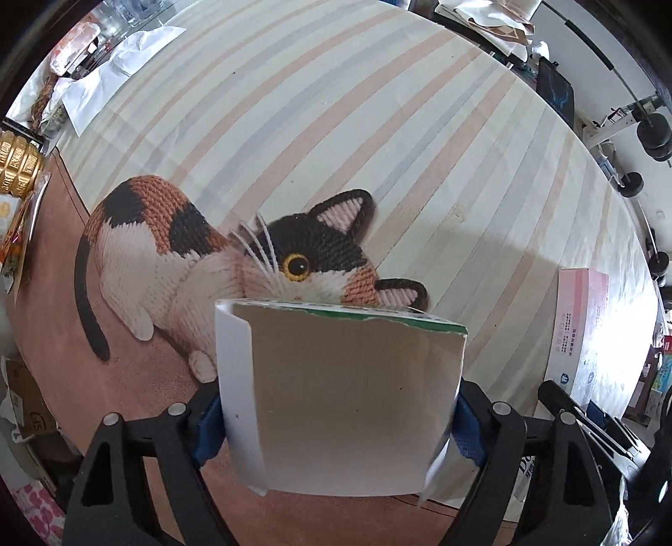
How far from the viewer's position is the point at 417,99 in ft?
0.523

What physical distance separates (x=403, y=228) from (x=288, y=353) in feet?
0.374

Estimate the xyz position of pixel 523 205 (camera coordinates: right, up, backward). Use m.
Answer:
(0.151, 0.063, -0.160)

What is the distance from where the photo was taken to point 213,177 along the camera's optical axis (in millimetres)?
155

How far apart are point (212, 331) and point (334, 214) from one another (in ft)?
0.363

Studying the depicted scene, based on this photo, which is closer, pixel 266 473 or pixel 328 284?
pixel 266 473

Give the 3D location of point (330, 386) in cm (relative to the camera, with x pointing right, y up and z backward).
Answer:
(-0.2, -3.3, -7.7)

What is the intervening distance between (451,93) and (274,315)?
0.227 m

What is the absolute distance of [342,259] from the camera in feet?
0.513

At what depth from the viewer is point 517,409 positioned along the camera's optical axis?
15.7 centimetres

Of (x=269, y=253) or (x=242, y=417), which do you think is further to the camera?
(x=269, y=253)

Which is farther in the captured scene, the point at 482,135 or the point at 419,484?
the point at 482,135

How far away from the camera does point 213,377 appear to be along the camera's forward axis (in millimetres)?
153

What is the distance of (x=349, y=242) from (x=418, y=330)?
90 millimetres

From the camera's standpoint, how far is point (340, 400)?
0.253 feet

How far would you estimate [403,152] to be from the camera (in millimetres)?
158

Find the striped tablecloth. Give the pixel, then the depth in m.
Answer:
[378, 106], 0.159 m

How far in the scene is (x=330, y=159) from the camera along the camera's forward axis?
15.7cm
